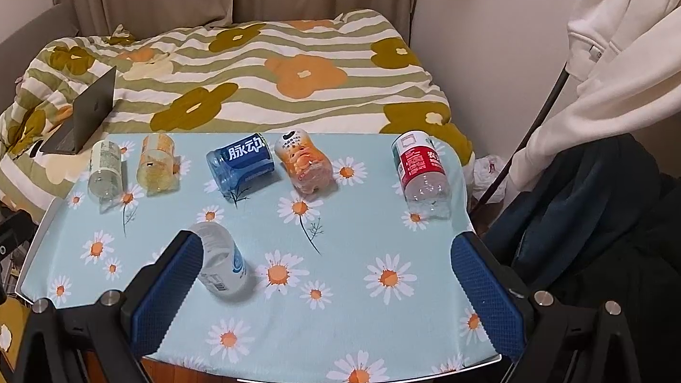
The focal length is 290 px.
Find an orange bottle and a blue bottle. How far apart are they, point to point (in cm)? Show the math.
Orange bottle: pixel (304, 163), depth ≈ 39.0 cm
Blue bottle: pixel (241, 166), depth ≈ 39.2 cm
Difference in the image plane ≈ 8.8 cm
Depth difference = 39.2 − 39.0 = 0.2 cm
Total distance = √(difference in the image plane² + depth difference²) = √(8.8² + 0.2²) = 8.8 cm
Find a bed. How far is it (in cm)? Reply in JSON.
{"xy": [277, 74], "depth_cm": 98.2}
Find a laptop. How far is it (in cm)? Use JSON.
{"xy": [86, 112], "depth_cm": 71.5}
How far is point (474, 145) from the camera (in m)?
0.963
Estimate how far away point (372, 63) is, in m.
1.066
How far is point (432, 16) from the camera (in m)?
1.218
